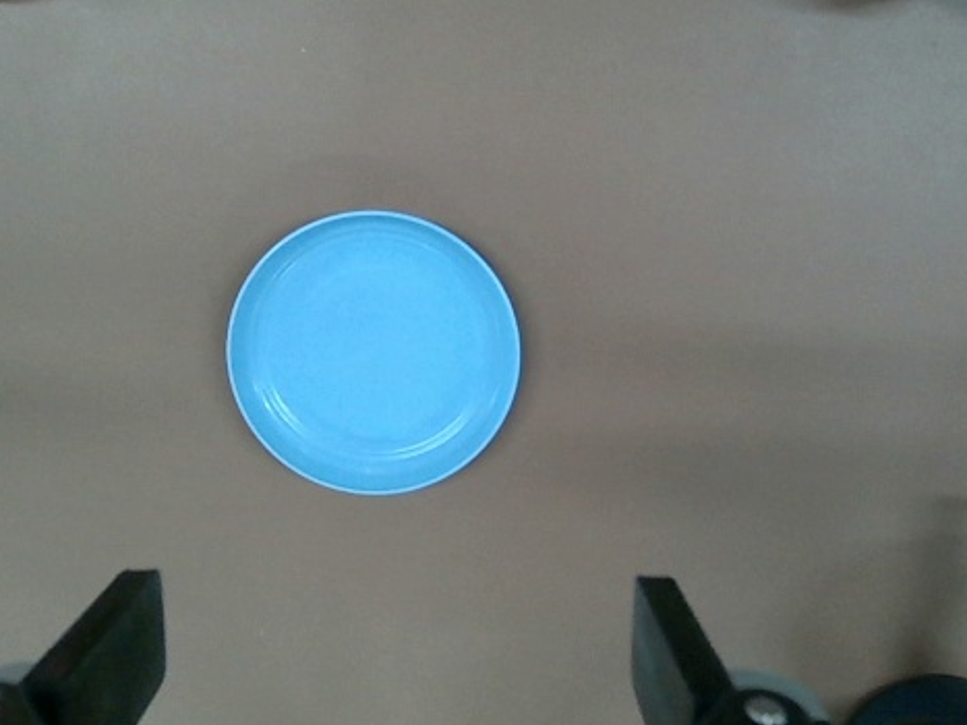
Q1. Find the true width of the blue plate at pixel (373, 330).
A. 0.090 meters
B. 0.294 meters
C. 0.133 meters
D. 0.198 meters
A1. D

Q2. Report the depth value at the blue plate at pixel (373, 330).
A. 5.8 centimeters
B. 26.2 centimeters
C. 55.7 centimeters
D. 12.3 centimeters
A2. C

